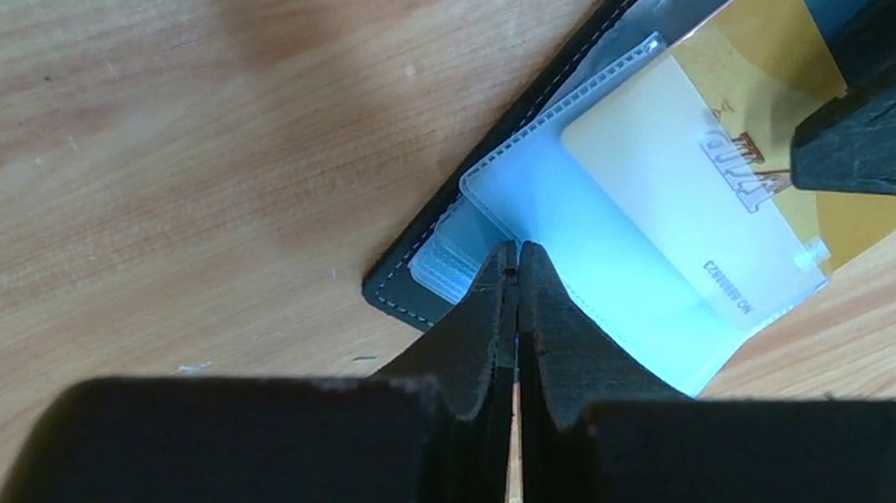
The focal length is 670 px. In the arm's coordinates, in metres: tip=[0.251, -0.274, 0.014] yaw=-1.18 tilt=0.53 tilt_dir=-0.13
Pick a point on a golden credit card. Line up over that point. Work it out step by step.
Golden credit card: pixel (767, 48)
Where the gripper would land: (506, 236)
Gap right in the picture ≈ 0.047 m
Gap up in the picture ≈ 0.048 m
Picture right, in the arm's axes = (cos(yaw), sin(yaw)) = (cos(-1.18), sin(-1.18)) = (0.381, -0.925)
Picture up, in the arm's axes = (-sin(yaw), cos(yaw)) = (0.925, 0.381)
Move = gap right * picture right + gap up * picture up = 0.047 * (0.381, -0.925) + 0.048 * (0.925, 0.381) = (0.062, -0.025) m
Target = tip + move = (0.251, -0.274) + (0.062, -0.025) = (0.313, -0.299) m
Distance to move = sqrt(0.062^2 + (-0.025)^2) = 0.067 m
Lined up to begin with (within 0.02 m)? 0.067 >= 0.02, so no
